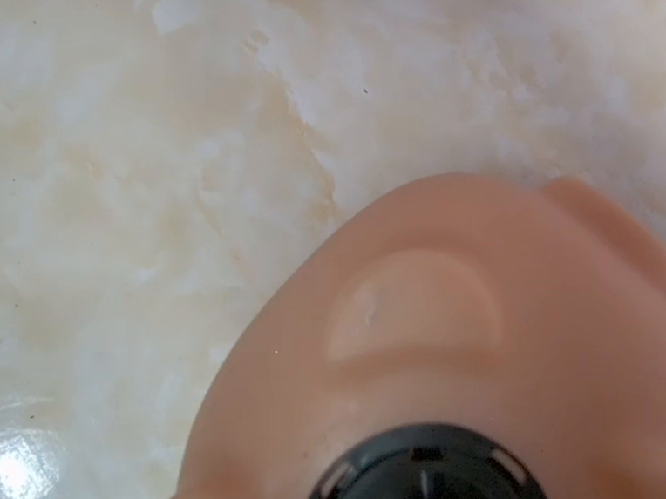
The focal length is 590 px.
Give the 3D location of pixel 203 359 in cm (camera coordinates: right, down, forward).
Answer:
(-3.8, 3.1, 19.3)

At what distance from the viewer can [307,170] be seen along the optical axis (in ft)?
0.668

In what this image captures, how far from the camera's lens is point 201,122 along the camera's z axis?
0.207m

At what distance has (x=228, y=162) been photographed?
0.205m

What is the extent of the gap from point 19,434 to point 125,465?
31 mm

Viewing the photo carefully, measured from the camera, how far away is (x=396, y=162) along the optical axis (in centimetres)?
20.4

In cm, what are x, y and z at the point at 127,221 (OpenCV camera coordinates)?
(-6.4, -0.9, 20.1)

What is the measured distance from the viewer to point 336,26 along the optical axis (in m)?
0.214

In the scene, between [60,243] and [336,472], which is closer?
[336,472]

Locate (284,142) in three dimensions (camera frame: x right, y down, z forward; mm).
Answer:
(-15, -35, 206)

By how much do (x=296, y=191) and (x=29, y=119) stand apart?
88 millimetres

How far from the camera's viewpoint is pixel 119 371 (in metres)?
0.193

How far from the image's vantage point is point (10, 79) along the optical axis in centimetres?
21.0

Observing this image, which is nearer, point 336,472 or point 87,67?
point 336,472

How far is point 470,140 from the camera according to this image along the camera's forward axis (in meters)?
0.205

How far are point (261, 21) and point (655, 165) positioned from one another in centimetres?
15.4

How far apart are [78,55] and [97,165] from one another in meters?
0.038

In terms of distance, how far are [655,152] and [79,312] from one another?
0.205 m

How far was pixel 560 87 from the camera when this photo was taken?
0.209 meters
